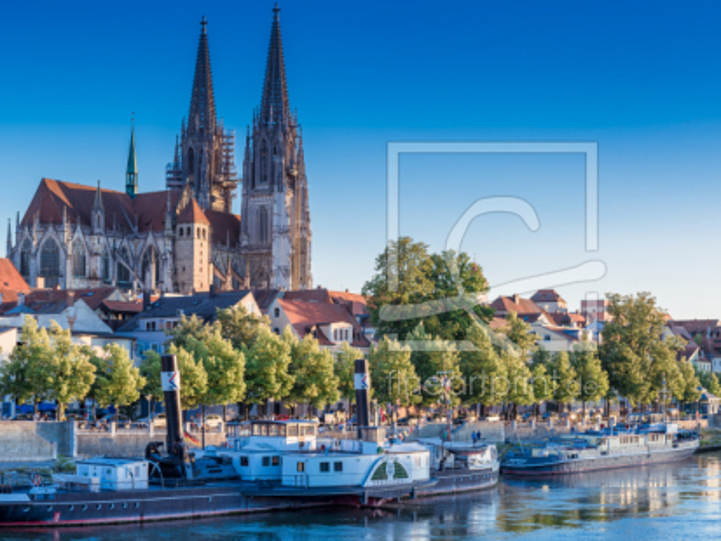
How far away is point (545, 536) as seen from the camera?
155ft

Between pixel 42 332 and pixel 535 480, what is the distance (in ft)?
82.2

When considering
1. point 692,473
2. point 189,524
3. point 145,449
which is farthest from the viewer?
point 692,473

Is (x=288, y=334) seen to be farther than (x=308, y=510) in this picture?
Yes

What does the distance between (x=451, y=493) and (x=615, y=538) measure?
45.5ft

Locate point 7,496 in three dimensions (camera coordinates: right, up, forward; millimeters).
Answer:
(-12264, -7906, 48977)

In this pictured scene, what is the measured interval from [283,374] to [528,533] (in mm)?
26321

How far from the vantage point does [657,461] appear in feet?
257

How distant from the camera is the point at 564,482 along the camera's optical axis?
66.6 metres

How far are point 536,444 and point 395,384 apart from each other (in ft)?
29.4

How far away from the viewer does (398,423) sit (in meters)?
80.0

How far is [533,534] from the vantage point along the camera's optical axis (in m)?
47.8

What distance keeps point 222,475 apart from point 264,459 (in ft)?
5.85

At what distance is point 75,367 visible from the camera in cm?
6476

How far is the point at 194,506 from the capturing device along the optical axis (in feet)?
171

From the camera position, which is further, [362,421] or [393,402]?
[393,402]

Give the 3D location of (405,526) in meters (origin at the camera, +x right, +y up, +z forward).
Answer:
(1.71, -9.61, 51.17)

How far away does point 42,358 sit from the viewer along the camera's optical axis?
210ft

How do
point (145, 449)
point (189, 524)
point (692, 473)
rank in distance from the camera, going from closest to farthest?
point (189, 524) → point (145, 449) → point (692, 473)

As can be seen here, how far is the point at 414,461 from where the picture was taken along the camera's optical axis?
58612 millimetres

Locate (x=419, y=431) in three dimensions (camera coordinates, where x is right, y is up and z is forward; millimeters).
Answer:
(3299, -8979, 75660)

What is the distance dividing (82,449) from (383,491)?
546 inches
